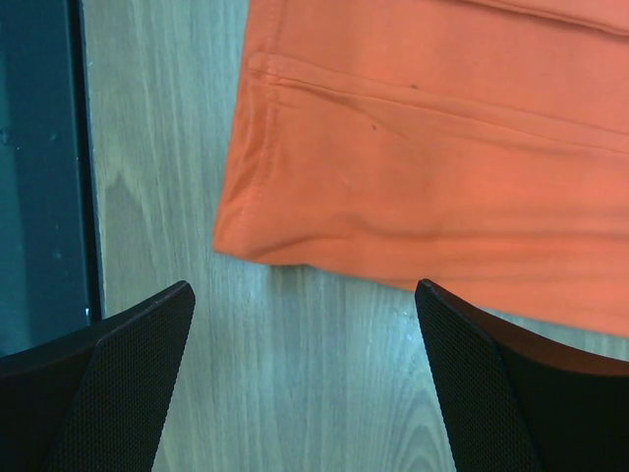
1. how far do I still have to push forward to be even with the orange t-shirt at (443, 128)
82 millimeters
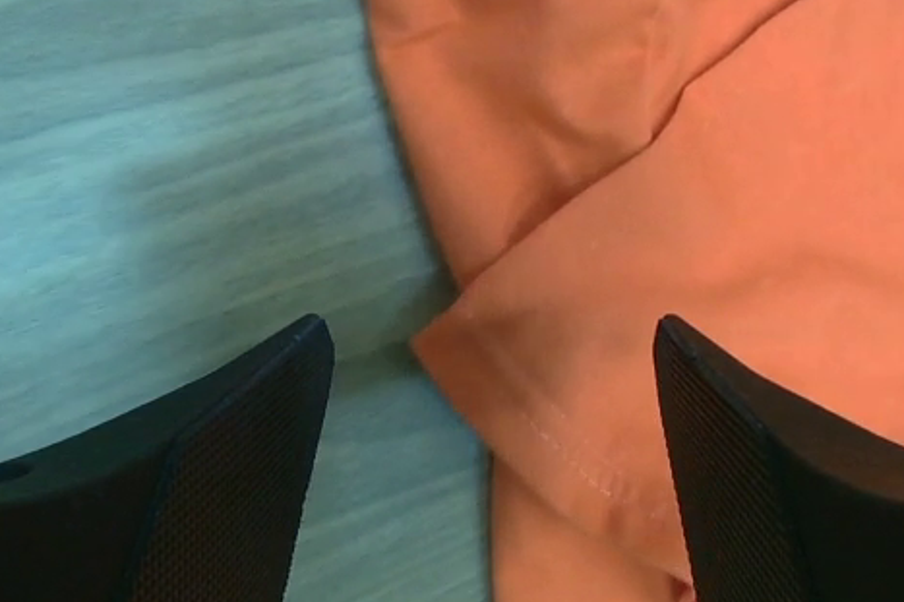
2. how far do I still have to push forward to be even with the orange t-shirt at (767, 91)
66 millimeters
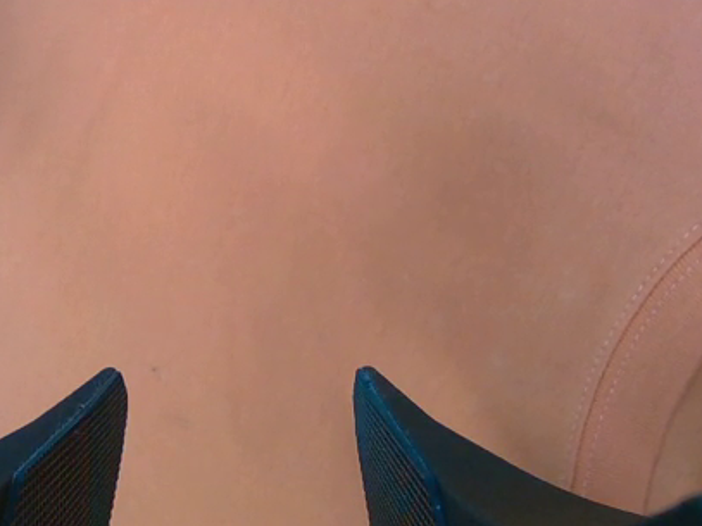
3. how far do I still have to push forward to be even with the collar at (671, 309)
40 millimeters
